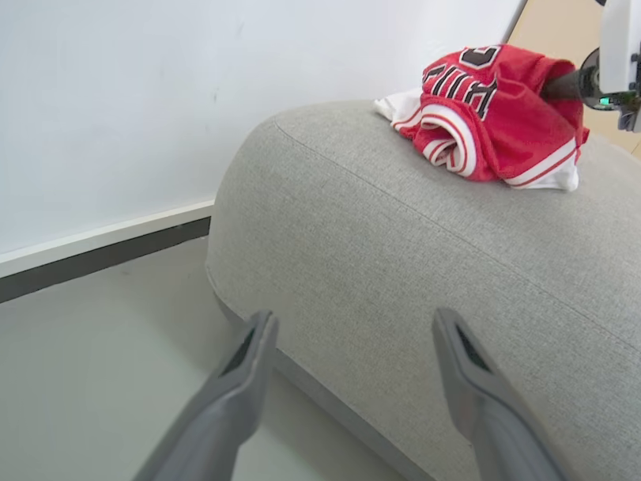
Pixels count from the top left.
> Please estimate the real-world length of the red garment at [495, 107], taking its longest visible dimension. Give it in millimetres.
Maybe 197 millimetres.
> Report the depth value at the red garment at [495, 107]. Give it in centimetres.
33.7 centimetres from the camera.
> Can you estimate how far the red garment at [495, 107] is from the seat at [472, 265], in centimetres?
Somewhere around 14.5 centimetres.
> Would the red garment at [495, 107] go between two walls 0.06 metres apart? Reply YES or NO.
NO.
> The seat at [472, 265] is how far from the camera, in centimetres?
Around 31.8 centimetres.
